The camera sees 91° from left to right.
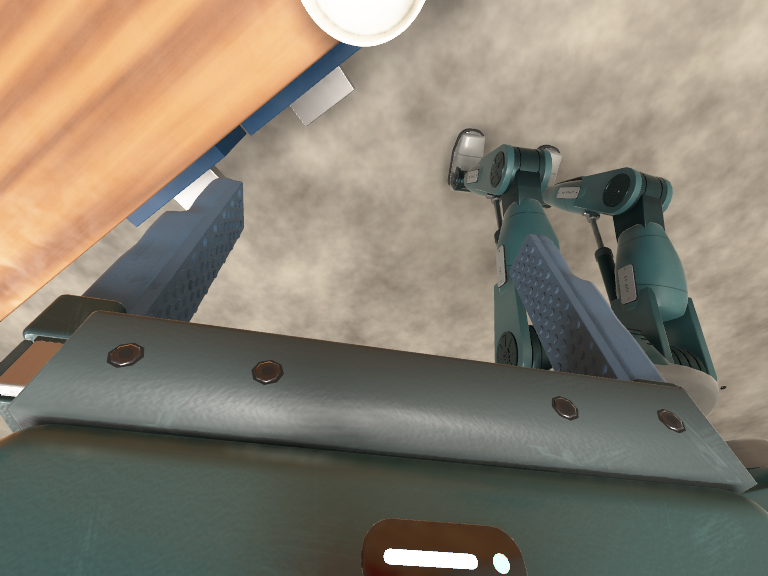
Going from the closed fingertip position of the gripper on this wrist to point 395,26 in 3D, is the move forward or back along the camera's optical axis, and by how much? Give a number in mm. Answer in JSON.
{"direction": "forward", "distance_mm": 174}

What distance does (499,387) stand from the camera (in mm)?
66

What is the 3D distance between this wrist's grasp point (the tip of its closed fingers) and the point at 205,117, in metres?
0.32

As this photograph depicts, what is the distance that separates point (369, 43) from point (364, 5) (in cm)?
6.0

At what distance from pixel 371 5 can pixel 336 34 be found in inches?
2.38

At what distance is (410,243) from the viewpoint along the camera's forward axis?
1.45 m

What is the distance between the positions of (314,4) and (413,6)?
0.08 meters

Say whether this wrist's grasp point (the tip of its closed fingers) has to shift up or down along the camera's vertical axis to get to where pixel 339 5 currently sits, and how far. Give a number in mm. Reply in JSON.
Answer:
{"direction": "up", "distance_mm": 216}

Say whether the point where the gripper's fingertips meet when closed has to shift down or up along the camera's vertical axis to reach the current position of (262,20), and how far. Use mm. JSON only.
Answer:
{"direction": "up", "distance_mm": 209}

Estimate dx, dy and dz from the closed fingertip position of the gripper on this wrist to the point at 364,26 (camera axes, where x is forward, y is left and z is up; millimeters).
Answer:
(178, 18, 204)

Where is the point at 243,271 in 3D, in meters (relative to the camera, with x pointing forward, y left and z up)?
(1.526, 0.565, 0.066)

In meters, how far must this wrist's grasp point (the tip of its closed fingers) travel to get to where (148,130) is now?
0.36

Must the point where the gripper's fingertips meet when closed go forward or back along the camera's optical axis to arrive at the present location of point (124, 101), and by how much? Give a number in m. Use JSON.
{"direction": "forward", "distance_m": 0.216}

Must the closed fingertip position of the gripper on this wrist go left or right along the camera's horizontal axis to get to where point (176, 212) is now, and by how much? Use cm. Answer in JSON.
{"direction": "left", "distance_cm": 6.2}

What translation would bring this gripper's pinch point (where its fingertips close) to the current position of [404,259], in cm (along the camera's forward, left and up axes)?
(134.8, -8.0, 9.0)

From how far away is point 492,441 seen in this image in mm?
57

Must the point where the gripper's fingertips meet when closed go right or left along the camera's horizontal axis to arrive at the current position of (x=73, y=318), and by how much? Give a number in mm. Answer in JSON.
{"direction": "left", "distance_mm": 59}

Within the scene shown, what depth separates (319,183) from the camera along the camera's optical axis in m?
1.30

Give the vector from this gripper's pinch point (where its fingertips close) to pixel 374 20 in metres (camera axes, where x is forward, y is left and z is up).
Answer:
(0.176, 0.009, 0.208)

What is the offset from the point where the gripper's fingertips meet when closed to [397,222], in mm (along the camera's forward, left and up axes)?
(1248, -49, 219)
